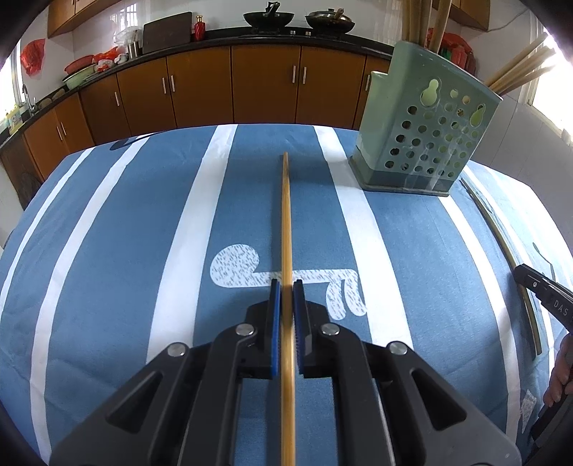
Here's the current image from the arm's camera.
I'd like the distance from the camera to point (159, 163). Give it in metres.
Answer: 0.216 m
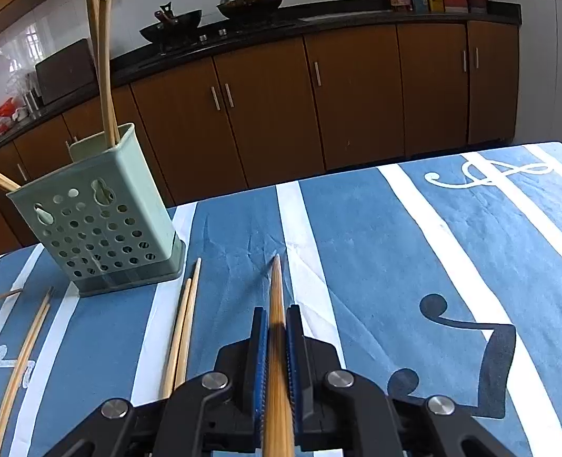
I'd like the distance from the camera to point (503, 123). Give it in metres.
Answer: 1.461 m
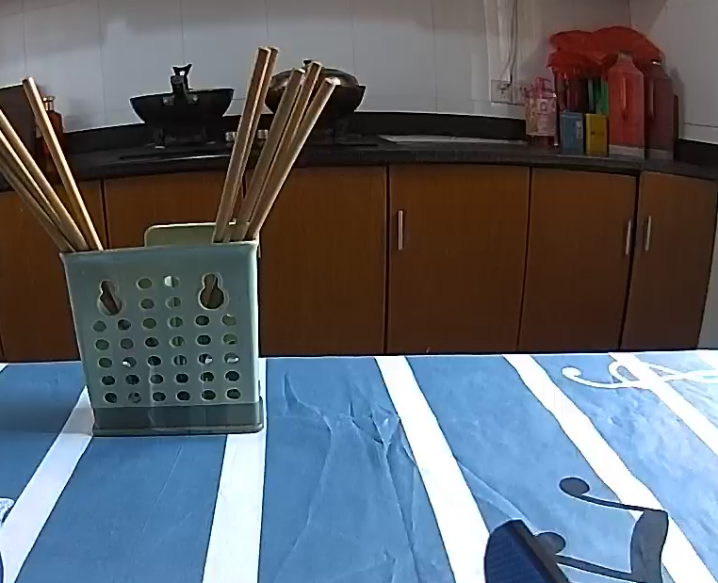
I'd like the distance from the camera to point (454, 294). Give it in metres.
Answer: 1.699 m
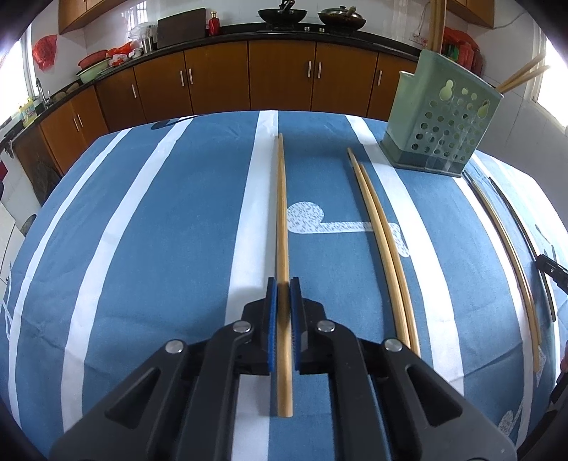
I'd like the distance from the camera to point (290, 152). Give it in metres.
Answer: 0.232 m
